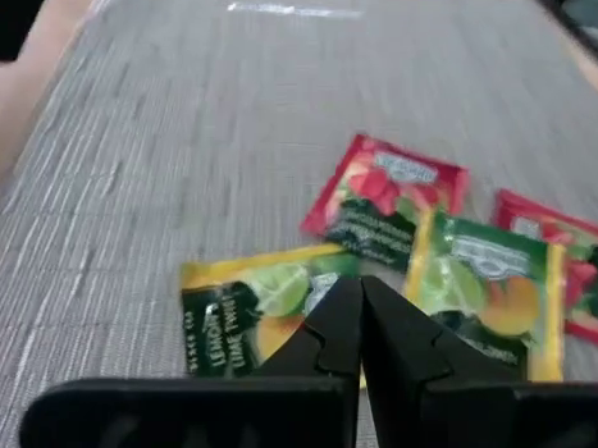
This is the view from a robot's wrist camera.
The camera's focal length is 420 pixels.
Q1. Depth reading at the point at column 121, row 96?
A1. 264mm

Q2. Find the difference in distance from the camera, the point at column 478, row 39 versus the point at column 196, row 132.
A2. 82mm

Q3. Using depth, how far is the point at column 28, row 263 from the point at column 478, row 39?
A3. 344mm

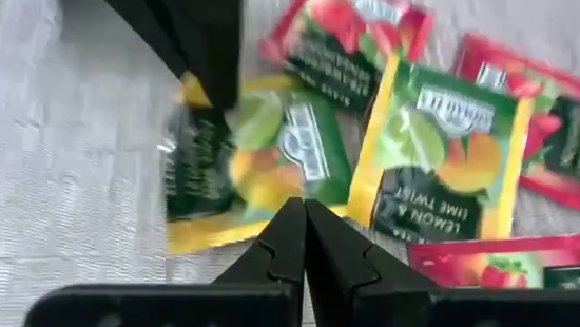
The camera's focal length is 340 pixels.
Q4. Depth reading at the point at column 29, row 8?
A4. 158mm

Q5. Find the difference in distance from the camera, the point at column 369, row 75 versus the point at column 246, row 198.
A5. 22mm

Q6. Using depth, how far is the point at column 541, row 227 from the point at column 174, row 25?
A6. 163mm

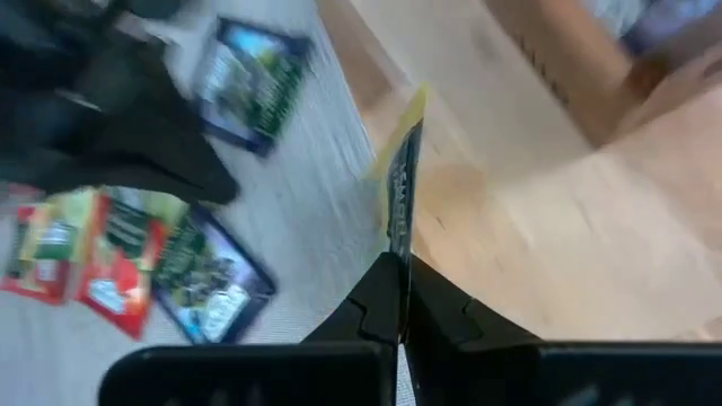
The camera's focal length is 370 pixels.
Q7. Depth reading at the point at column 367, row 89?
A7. 169mm

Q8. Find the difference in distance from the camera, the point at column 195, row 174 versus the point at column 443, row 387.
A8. 127mm

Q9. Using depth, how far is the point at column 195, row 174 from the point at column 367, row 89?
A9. 100mm

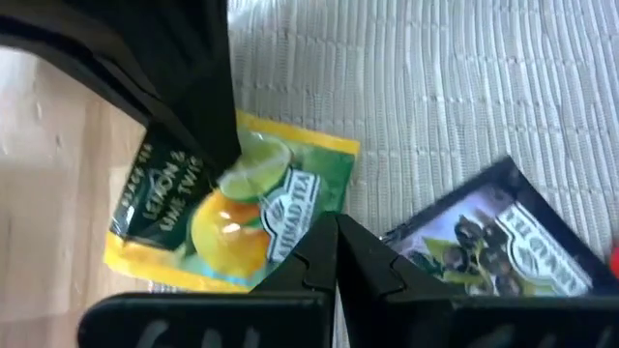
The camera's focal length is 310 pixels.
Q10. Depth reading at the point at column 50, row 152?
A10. 160mm

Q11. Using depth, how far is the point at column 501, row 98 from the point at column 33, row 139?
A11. 260mm

